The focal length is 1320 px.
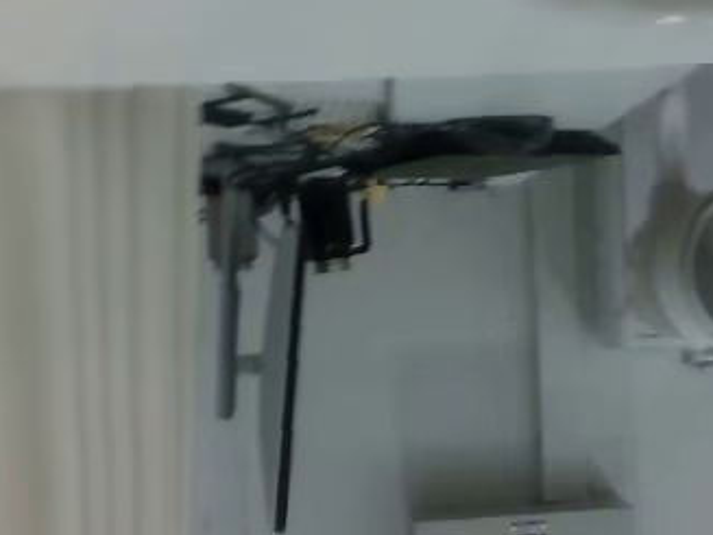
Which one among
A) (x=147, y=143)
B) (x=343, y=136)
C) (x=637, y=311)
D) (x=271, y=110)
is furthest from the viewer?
(x=637, y=311)

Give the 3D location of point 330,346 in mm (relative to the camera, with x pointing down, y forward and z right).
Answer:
(167, 2820, -56)

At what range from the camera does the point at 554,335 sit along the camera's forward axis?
110.83 inches

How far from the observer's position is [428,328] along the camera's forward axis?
9.241 feet

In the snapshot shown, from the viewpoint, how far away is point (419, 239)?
2800 mm

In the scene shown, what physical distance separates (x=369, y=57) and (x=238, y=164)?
42.47 inches

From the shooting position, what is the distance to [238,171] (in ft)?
5.740

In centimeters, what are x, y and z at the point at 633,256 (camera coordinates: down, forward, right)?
(-2.0, 239.0, 50.2)

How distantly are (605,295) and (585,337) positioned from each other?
10.0 cm

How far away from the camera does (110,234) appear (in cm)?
73.6

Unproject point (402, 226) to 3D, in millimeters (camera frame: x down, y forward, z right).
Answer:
(-88, 2798, 97)

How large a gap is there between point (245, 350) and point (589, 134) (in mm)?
660

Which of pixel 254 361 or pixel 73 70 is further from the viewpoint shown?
pixel 254 361

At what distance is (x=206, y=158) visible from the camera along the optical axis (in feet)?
5.641

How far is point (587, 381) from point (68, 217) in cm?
221.0

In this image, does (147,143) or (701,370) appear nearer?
(147,143)

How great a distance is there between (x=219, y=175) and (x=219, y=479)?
1.006 m

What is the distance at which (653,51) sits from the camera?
674 millimetres

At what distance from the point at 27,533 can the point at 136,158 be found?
213 mm

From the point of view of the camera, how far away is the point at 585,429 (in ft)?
9.231

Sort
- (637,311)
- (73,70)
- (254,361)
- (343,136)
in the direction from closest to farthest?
(73,70)
(343,136)
(254,361)
(637,311)

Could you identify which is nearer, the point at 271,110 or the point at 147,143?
the point at 147,143

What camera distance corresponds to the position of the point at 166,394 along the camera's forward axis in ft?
2.559
